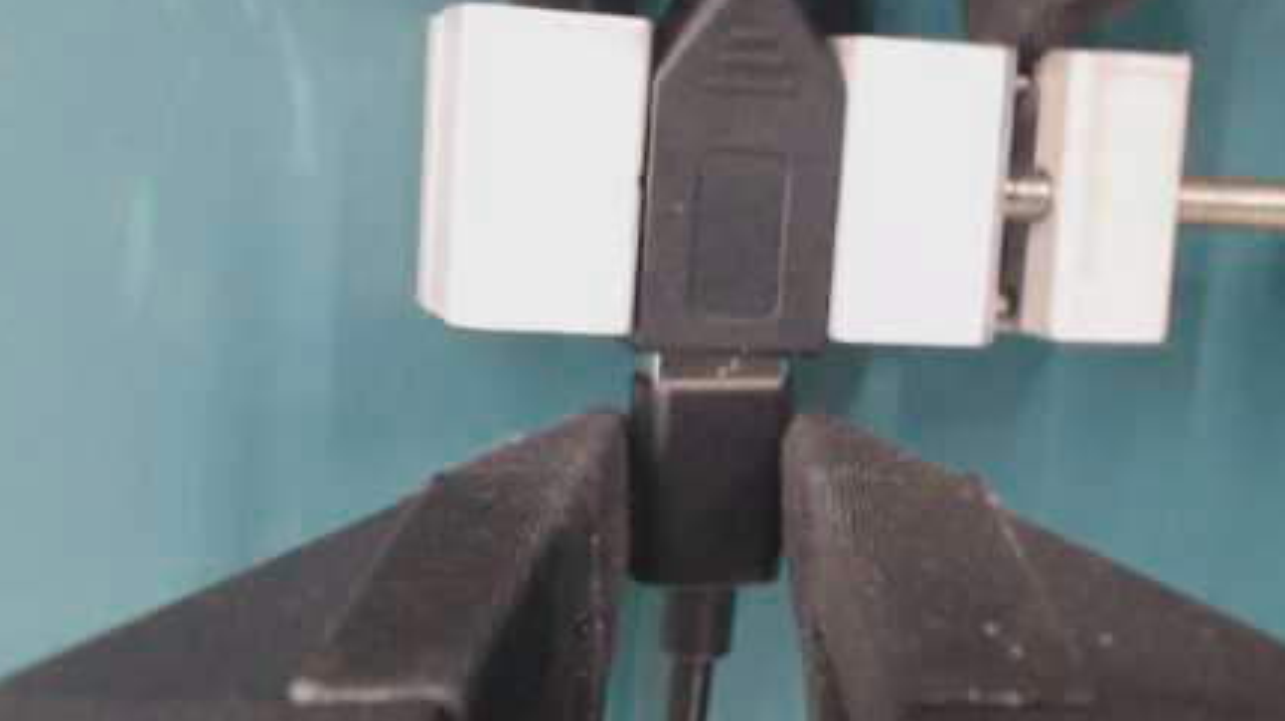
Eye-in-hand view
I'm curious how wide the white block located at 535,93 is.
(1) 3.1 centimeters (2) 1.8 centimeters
(2) 1.8 centimeters

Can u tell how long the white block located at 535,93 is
2.6 centimeters.

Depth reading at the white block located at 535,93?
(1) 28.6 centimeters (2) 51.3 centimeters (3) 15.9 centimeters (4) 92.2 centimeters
(3) 15.9 centimeters

